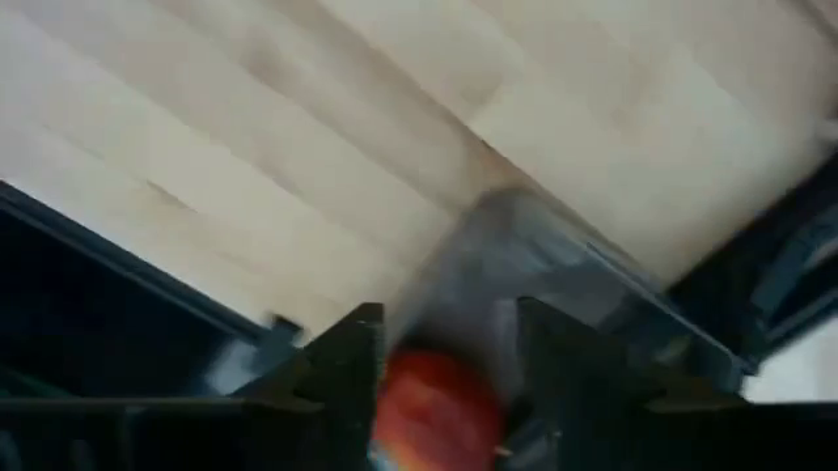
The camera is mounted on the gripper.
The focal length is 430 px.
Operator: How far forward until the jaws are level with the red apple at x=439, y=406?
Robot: 10.2 cm
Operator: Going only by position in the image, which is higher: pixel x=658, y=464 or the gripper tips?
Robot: the gripper tips
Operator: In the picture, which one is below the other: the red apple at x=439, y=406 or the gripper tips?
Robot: the red apple at x=439, y=406
